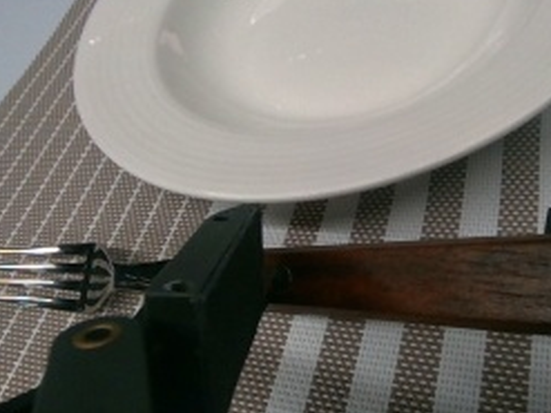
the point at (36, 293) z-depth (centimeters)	19.0
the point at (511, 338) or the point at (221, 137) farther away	point at (221, 137)
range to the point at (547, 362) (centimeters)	11.4
